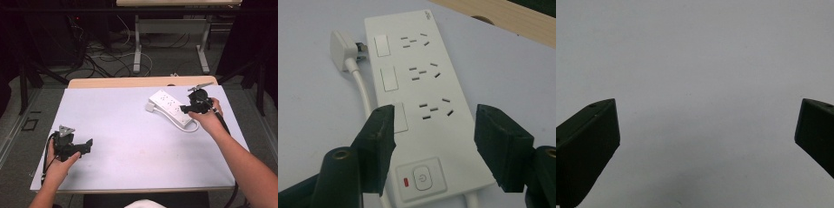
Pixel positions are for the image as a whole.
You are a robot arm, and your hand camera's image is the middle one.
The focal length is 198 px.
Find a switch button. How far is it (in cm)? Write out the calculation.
Pixel: (422, 177)
Endpoints: (420, 166), (425, 189)
Size in pixels = √((425 - 420)² + (189 - 166)²) = 24 px
True size ≈ 1.8 cm
Distance = focal length · true size / size in pixels = 198 · 1.8 / 24 = 14.9 cm
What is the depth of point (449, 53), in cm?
24.9
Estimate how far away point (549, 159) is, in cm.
6.5
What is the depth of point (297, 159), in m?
0.188
